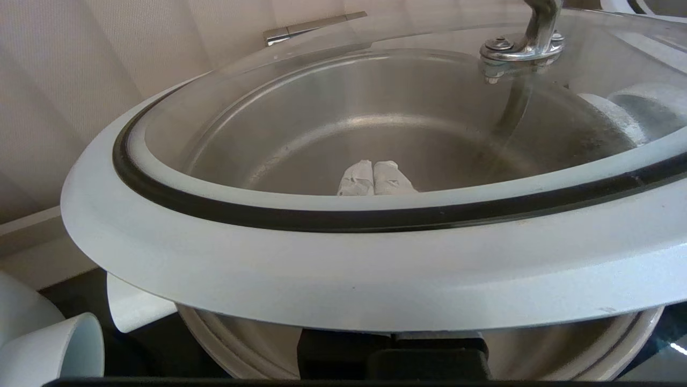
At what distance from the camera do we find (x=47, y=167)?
0.355 metres

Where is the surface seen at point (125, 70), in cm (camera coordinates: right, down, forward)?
(-20.6, -12.0, 32.5)

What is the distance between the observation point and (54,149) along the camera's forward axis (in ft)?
1.135

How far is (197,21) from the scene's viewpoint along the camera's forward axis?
1.056 ft

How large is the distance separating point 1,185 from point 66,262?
0.102 meters

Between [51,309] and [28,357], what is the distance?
9.0 centimetres

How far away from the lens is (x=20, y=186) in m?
0.356

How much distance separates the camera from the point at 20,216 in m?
0.377

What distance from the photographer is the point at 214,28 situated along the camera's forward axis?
1.093ft

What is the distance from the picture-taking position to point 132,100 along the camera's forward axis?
0.346m

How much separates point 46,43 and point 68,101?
0.173 feet

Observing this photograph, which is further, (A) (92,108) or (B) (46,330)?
(A) (92,108)

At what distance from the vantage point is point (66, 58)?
299mm

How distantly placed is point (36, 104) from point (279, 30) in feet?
0.773

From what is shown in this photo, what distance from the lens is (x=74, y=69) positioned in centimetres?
30.8

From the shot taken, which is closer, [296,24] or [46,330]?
[46,330]

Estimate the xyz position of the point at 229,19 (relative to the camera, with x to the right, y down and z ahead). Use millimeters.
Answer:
(-110, -171, 334)

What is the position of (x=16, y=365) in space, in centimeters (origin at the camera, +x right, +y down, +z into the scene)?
(-18.5, 9.5, 19.6)

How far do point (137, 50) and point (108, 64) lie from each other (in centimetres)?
2.9

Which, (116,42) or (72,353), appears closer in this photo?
(72,353)

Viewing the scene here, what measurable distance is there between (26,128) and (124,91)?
0.093 meters
